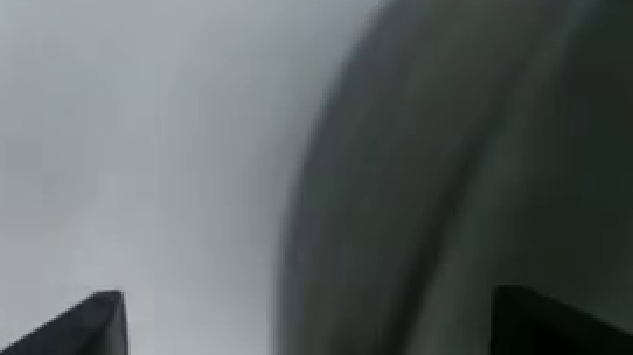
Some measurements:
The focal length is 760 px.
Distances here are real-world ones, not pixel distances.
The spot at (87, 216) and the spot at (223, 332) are 36 mm apart.
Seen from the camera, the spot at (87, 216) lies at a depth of 122 mm.
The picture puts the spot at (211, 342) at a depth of 140 mm.
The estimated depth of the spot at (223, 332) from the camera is 141 mm.
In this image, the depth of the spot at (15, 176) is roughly 115 mm.
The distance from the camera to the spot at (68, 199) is 120 mm.
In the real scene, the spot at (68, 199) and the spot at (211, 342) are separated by 40 mm, point to point.
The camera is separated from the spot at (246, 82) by 127 mm.
